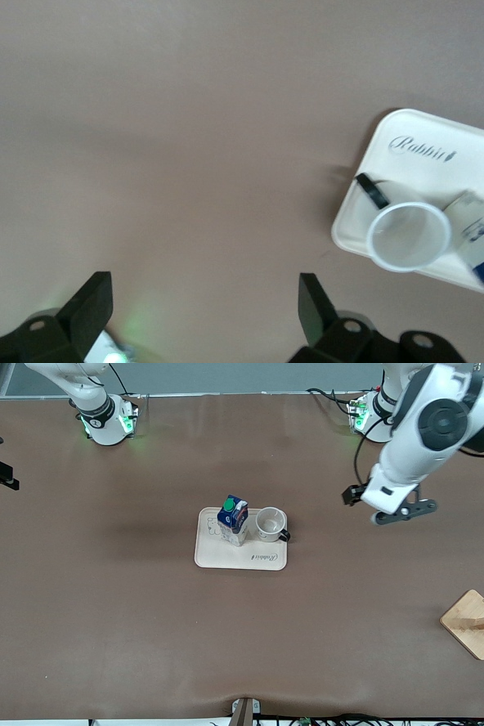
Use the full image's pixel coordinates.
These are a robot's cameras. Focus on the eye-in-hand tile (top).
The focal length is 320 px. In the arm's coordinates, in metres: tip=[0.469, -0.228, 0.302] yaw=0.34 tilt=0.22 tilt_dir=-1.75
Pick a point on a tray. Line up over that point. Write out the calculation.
Tray: at (418, 146)
Where the gripper would land: (242, 152)
Error right in the picture ≈ 0.242 m
Error up in the picture ≈ 0.011 m
Picture right, in the arm's axes = (cos(yaw), sin(yaw)) = (cos(0.34), sin(0.34)) = (0.943, 0.333)
Picture up, in the arm's axes = (-sin(yaw), cos(yaw)) = (-0.333, 0.943)
Move = error right · picture right + error up · picture up = 0.242 · (0.943, 0.333) + 0.011 · (-0.333, 0.943) = (0.225, 0.091) m
Target = tip + move = (0.469, -0.228) + (0.225, 0.091) = (0.694, -0.137) m
Length of the move = √(0.225² + 0.091²) = 0.243 m
Lined up to begin with (within 0.02 m)? 0.243 ≥ 0.02, so no
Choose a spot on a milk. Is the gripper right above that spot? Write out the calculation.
Milk: at (471, 228)
Where the gripper would land: (242, 152)
Error right in the picture ≈ 0.292 m
Error up in the picture ≈ -0.082 m
Picture right, in the arm's axes = (cos(yaw), sin(yaw)) = (cos(0.34), sin(0.34)) = (0.943, 0.333)
Picture up, in the arm's axes = (-sin(yaw), cos(yaw)) = (-0.333, 0.943)
Move = error right · picture right + error up · picture up = 0.292 · (0.943, 0.333) + (-0.082) · (-0.333, 0.943) = (0.303, 0.020) m
Target = tip + move = (0.469, -0.228) + (0.303, 0.020) = (0.772, -0.208) m
Length of the move = √(0.303² + 0.020²) = 0.304 m
Lined up (within 0.02 m)? 0.304 ≥ 0.02, so no
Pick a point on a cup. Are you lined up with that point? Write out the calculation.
Cup: at (408, 235)
Where the gripper would land: (242, 152)
Error right in the picture ≈ 0.232 m
Error up in the picture ≈ -0.109 m
Picture right, in the arm's axes = (cos(yaw), sin(yaw)) = (cos(0.34), sin(0.34)) = (0.943, 0.333)
Picture up, in the arm's axes = (-sin(yaw), cos(yaw)) = (-0.333, 0.943)
Move = error right · picture right + error up · picture up = 0.232 · (0.943, 0.333) + (-0.109) · (-0.333, 0.943) = (0.255, -0.026) m
Target = tip + move = (0.469, -0.228) + (0.255, -0.026) = (0.724, -0.254) m
Length of the move = √(0.255² + (-0.026)²) = 0.256 m
Lined up (within 0.02 m)? 0.256 ≥ 0.02, so no
